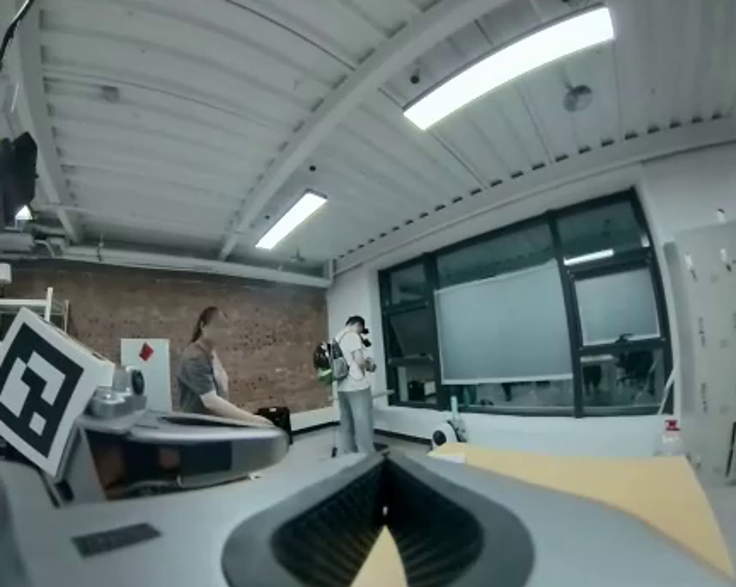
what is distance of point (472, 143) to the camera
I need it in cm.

About 193.1cm.

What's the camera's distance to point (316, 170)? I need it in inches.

Around 87.6in.

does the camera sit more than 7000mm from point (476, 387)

no

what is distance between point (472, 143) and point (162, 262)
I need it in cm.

Approximately 352.4cm.

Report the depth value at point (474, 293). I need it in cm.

Maybe 294.7cm.

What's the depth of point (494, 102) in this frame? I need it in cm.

Approximately 151.1cm.

